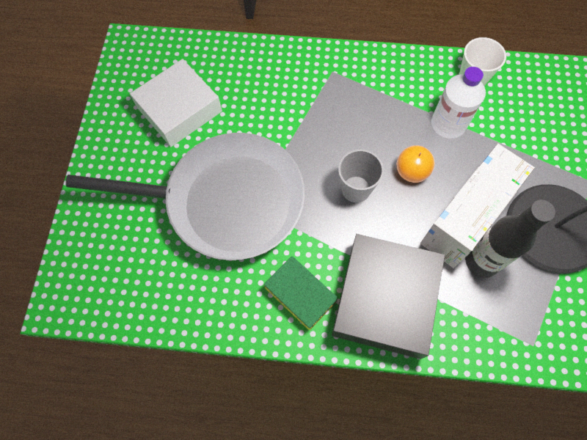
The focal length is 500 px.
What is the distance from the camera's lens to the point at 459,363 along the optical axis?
0.803 meters

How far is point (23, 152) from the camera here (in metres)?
2.002

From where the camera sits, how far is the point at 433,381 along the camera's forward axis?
1.669 m

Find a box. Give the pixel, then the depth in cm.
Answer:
(389, 296), 78.6 cm

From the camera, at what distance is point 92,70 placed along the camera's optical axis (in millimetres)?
2141

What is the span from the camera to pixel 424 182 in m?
0.916

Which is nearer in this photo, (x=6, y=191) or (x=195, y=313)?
(x=195, y=313)

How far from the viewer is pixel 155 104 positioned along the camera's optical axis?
928mm

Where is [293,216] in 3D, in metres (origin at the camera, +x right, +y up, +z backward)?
(0.001, 0.006, -0.864)

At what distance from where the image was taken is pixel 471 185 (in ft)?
2.633

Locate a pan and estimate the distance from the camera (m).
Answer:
(224, 195), 0.909 m

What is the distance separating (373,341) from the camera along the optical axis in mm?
763

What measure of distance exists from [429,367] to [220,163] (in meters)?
0.508

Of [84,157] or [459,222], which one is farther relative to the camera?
[84,157]

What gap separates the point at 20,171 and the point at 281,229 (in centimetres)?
153.0

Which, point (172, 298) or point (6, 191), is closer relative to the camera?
point (172, 298)

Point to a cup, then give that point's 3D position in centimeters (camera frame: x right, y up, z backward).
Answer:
(483, 57), at (36.8, 31.4, -97.0)

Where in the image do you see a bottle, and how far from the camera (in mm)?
(458, 103), 851 mm

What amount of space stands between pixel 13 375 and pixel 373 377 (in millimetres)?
1216

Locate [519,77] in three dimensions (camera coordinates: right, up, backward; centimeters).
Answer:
(44.7, 28.3, -99.5)

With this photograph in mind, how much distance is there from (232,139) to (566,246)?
0.608 metres
